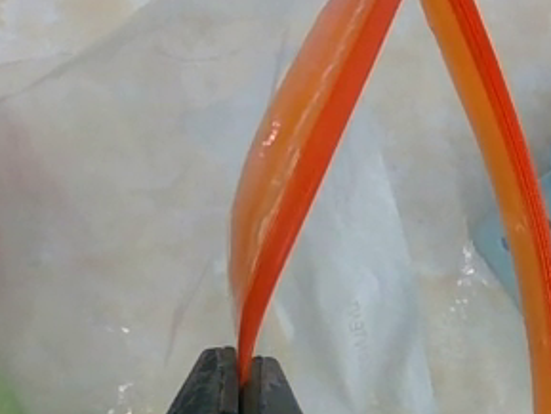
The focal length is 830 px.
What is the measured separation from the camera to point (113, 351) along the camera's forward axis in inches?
13.53

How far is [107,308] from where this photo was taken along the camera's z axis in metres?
0.351

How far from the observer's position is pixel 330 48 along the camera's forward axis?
144 mm

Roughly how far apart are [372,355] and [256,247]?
0.878 feet

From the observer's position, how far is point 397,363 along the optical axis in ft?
1.274

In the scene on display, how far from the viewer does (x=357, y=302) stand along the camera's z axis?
392 millimetres

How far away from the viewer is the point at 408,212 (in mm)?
428

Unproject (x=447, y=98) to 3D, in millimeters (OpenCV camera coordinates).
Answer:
(94, -59, 467)

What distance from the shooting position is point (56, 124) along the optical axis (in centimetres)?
37.5

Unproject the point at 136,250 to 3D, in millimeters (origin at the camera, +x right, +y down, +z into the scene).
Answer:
(-62, 20, 364)

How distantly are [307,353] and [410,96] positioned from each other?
0.163m

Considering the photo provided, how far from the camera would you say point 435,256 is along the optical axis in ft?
1.389

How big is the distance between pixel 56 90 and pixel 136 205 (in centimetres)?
6.6

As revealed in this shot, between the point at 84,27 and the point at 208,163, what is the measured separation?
0.296ft

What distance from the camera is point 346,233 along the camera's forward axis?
40.3cm

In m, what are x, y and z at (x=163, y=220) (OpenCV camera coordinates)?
(-0.052, 0.007, 0.374)

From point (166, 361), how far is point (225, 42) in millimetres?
168
